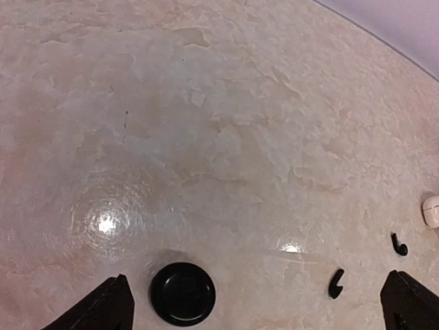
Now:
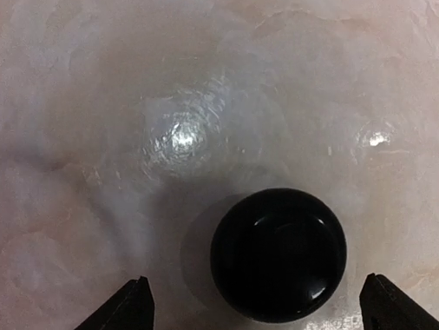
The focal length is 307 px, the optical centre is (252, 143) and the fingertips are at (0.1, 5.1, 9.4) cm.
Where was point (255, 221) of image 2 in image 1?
[171, 273]
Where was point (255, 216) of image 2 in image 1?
[172, 272]
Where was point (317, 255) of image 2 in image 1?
[200, 294]
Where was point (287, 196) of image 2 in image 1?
[188, 265]
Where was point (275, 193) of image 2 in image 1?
[183, 263]
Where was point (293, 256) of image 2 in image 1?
[188, 292]
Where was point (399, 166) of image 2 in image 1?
[252, 261]
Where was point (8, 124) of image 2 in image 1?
[47, 204]
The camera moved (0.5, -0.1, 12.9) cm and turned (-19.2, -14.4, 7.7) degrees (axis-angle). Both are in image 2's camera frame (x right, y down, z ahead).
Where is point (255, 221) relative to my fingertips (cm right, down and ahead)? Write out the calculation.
Match in image 1: (171, 273)
Lens distortion: too large to triangulate
Estimated depth ≈ 9.6 cm
Right of the camera = (x − centre x) × depth / focal length = (255 − 252) × 9.6 / 307 = 0.1 cm
Down from the camera = (y − centre y) × depth / focal length = (221 − 143) × 9.6 / 307 = 2.4 cm
From the fingertips = (right, down, depth) − fingertips = (0.1, 2.4, 9.6) − (0.1, 5.1, 9.4) = (0.0, -2.7, 0.2) cm
Would closing now pinch that exact spot? no
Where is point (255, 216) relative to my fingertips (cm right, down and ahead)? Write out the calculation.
Match in image 1: (172, 272)
Lens distortion: too large to triangulate
Estimated depth ≈ 9.7 cm
Right of the camera = (x − centre x) × depth / focal length = (255 − 252) × 9.7 / 307 = 0.1 cm
Down from the camera = (y − centre y) × depth / focal length = (216 − 143) × 9.7 / 307 = 2.3 cm
From the fingertips = (right, down, depth) − fingertips = (0.1, 2.3, 9.7) − (0.1, 5.1, 9.4) = (0.0, -2.8, 0.3) cm
Would closing now pinch that exact spot? no
